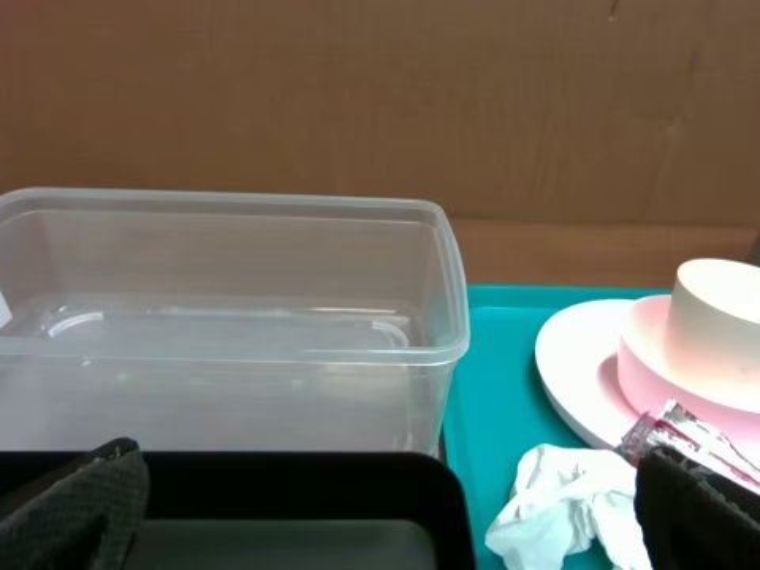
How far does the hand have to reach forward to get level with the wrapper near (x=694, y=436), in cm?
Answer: Roughly 11.6 centimetres.
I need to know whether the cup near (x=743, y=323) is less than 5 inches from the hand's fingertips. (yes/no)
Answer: no
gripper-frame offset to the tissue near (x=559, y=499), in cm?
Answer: The hand-frame displacement from the fingertips to the tissue near (x=559, y=499) is 7.3 centimetres to the right, 11.1 centimetres down and 9.0 centimetres forward.
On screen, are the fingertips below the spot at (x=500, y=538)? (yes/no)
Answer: No.
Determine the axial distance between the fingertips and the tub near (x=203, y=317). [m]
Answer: The tub near (x=203, y=317): 0.289 metres.
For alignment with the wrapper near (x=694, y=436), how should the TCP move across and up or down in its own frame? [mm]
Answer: In gripper coordinates, pointing the fingers straight at the wrapper near (x=694, y=436) calls for a shift of 143 millimetres to the right and 98 millimetres down.
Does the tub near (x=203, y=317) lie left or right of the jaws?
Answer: For the tub near (x=203, y=317), it's left.
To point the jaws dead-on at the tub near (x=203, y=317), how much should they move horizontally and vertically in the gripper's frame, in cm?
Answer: In the end effector's frame, pointing the fingers straight at the tub near (x=203, y=317) calls for a shift of 15.3 centimetres to the left and 13.2 centimetres down.
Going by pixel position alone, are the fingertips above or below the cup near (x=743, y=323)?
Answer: The fingertips appear below the cup near (x=743, y=323) in the frame.
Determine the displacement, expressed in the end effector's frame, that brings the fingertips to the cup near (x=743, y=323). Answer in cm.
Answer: The TCP reaches the cup near (x=743, y=323) after a tool-frame translation of 18.9 centimetres to the right, 6.7 centimetres down and 16.9 centimetres forward.
